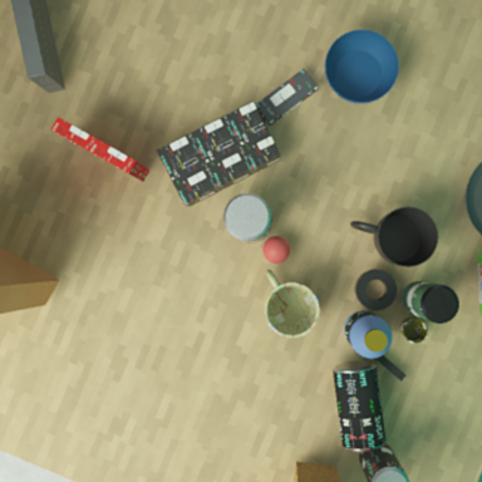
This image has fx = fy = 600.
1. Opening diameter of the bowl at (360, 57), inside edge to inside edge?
11 centimeters
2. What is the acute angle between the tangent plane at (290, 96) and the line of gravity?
90°
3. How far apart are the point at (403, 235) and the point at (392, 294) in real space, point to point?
10 centimeters
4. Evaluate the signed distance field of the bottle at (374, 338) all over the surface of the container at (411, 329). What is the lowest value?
3 centimeters
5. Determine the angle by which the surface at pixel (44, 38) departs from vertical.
0°
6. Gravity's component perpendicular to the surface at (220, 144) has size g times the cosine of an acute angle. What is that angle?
0°
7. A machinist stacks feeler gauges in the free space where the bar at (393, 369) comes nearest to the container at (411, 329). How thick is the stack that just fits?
4 centimeters
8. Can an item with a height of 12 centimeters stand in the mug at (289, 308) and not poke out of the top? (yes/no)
No
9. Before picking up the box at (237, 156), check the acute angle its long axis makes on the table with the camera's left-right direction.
27°
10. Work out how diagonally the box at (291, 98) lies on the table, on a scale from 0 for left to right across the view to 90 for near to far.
37°
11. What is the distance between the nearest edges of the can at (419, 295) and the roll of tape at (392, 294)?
1 centimeter
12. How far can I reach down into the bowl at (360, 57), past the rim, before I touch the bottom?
4 centimeters
